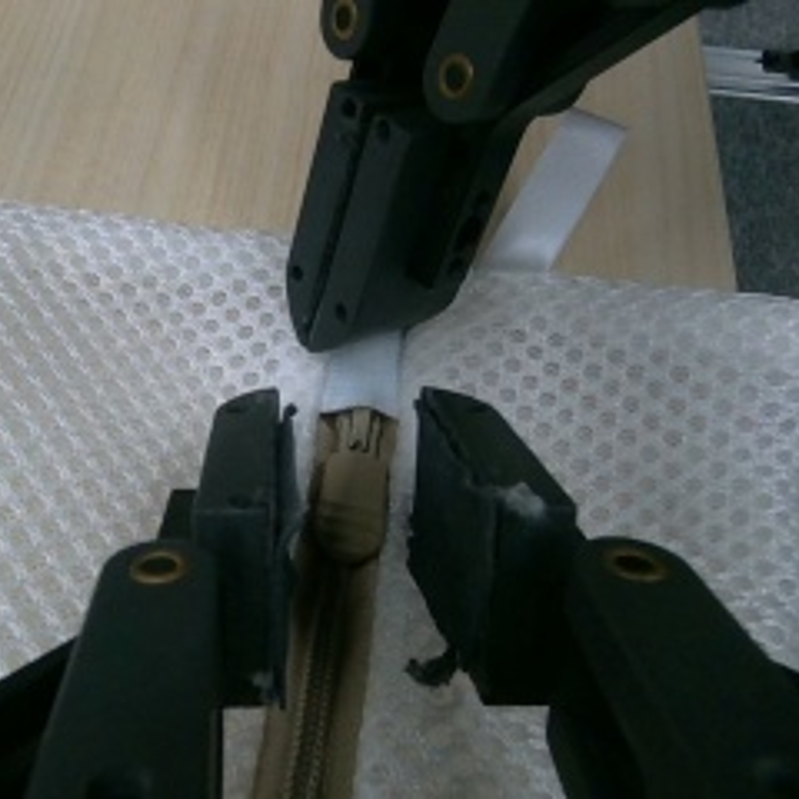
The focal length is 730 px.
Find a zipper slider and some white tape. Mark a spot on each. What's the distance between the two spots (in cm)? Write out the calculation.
Zipper slider: at (351, 491), depth: about 10.1 cm
White tape: at (361, 367), depth: about 11.7 cm
Offset in the image plane: about 1.8 cm
Depth offset = 11.7 - 10.1 = 1.6 cm
Total distance = sqrt(offset in the image plane^2 + depth offset^2) = sqrt(1.8^2 + 1.6^2) = 2.4 cm
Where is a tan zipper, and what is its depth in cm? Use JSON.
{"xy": [321, 664], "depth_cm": 10.5}
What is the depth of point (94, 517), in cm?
10.4
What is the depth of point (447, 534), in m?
0.079
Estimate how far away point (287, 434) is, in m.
0.090
